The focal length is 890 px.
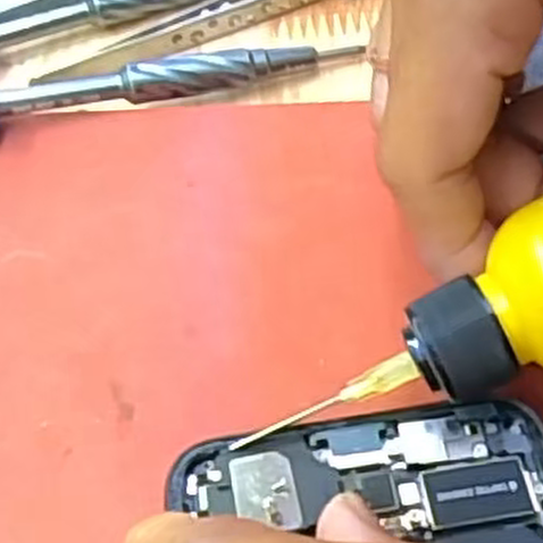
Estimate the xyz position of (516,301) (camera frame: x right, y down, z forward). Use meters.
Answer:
(0.047, 0.006, 0.170)

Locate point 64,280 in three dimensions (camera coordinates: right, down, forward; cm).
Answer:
(-4.9, 0.2, 21.2)

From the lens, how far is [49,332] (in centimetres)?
20.4

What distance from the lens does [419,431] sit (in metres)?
0.183

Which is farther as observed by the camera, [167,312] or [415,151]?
[167,312]

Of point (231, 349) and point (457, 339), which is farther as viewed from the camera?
point (231, 349)

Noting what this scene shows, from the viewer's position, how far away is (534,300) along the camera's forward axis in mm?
168

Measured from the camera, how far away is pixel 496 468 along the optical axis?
6.94 inches

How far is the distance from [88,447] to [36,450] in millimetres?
11

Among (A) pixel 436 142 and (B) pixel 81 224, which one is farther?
(B) pixel 81 224

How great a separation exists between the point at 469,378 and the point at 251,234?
7.0cm

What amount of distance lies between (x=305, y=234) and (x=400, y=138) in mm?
55

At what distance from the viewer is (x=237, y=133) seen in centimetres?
23.4

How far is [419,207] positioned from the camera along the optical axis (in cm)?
17.3

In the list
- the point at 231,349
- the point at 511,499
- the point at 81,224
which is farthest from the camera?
the point at 81,224

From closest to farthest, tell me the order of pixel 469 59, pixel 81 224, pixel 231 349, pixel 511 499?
pixel 469 59 → pixel 511 499 → pixel 231 349 → pixel 81 224

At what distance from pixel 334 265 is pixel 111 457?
67mm

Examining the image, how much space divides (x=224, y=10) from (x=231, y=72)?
2.9cm

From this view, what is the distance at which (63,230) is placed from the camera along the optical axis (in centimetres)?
22.0

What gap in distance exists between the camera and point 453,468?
17.7cm

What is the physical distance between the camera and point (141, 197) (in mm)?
224

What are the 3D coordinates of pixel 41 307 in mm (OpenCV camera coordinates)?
(-54, 8, 208)

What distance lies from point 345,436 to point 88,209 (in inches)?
3.47
